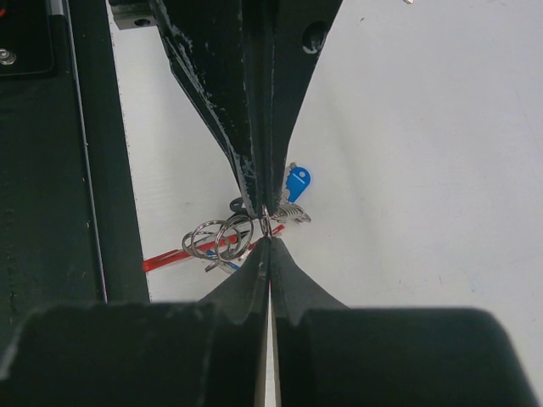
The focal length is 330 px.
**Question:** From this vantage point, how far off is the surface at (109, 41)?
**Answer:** 31.6 centimeters

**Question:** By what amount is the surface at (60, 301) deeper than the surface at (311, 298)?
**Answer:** 17.3 centimeters

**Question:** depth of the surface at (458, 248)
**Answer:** 33.2 centimeters

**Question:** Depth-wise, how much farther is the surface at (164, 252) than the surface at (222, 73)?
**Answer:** 18.3 centimeters

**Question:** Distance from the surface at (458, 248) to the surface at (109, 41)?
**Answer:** 40.1 centimeters

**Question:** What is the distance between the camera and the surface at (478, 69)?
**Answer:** 39.0 centimeters

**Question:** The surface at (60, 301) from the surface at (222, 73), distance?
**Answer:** 24.7 centimeters

